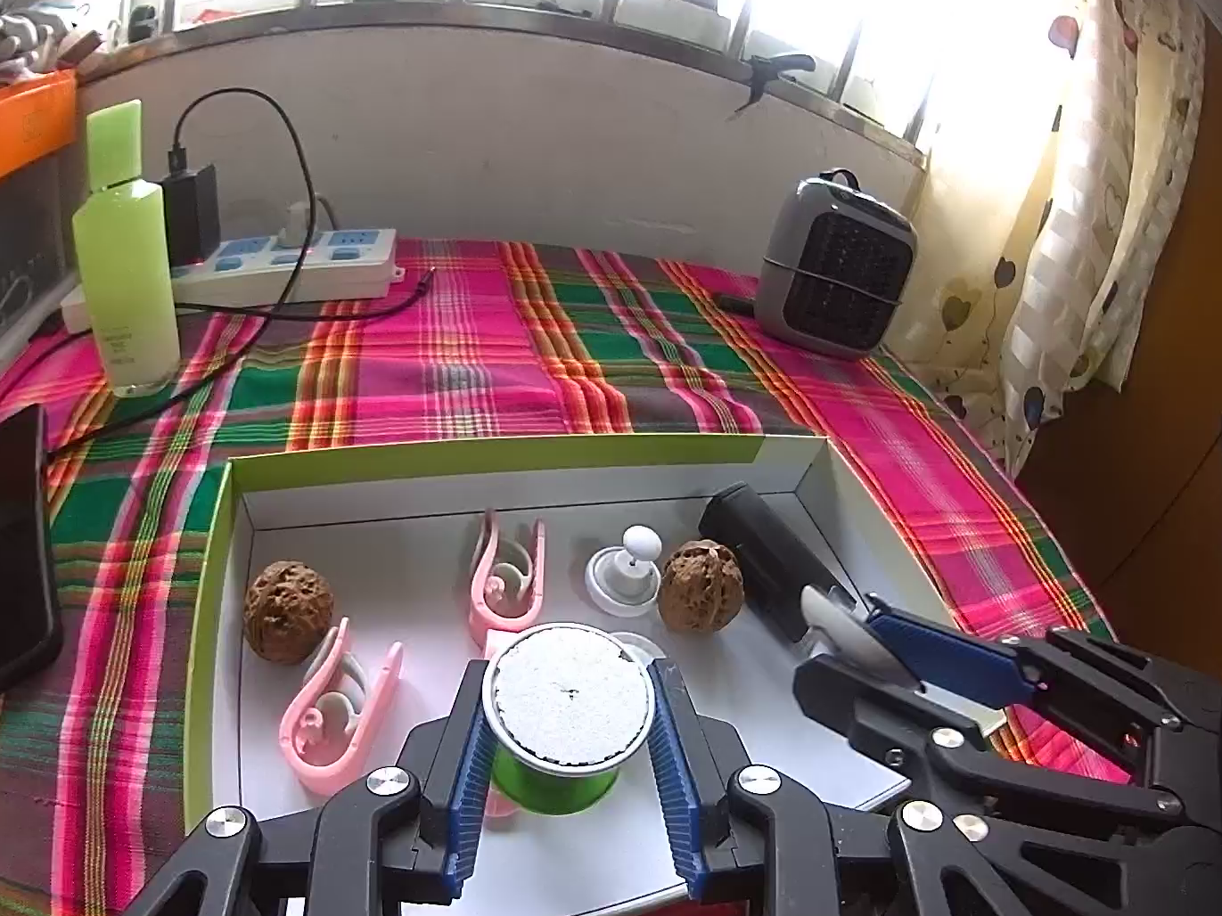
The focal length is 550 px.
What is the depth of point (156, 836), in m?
0.103
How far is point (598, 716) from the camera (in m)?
0.099
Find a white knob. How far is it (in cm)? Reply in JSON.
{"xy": [626, 573], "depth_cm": 17.2}
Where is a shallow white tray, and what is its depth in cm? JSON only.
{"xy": [480, 486], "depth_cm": 19.2}
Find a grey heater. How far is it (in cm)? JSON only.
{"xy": [833, 269], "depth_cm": 32.7}
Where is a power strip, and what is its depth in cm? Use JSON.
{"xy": [285, 265], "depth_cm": 27.9}
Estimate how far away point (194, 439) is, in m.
0.202
